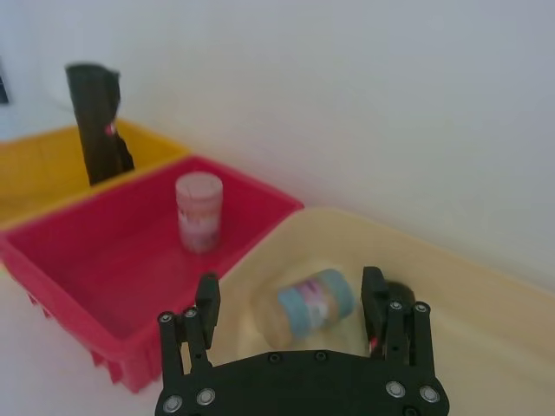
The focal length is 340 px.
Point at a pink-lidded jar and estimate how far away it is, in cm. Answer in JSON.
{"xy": [199, 190], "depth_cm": 35.2}
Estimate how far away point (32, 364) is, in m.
0.263
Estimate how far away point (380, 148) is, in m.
0.362
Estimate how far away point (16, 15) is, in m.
0.653
